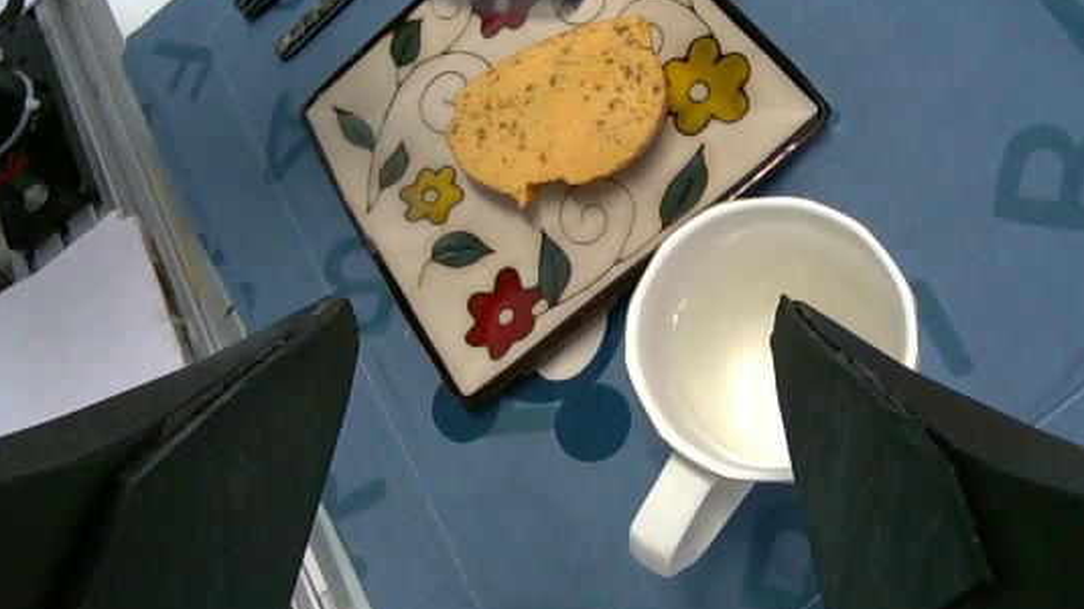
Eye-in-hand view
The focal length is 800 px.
Which is closest to the camera between the placemat near (1040,165) and the plate near (490,279)?
the placemat
Need the farther of the bread near (571,106) and the mug from the camera.
the bread
Looking at the picture, what's the actual width of the bread near (571,106)?
4.2 inches
